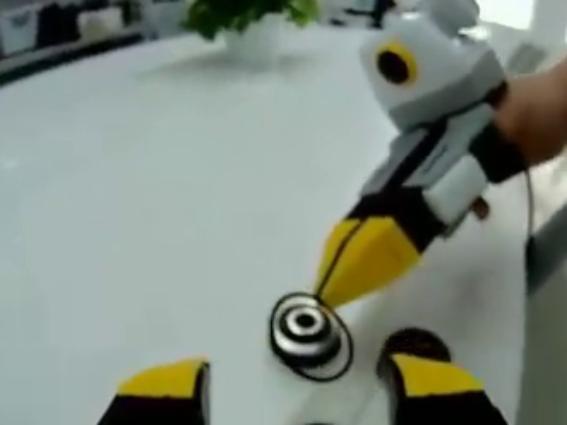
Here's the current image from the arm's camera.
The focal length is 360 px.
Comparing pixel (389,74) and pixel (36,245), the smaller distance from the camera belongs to pixel (389,74).
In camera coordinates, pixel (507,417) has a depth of 15.9 cm.
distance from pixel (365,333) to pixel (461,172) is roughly 11.9 cm
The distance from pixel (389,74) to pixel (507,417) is 21.7 cm.
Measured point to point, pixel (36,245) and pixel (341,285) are 26.6 cm apart.
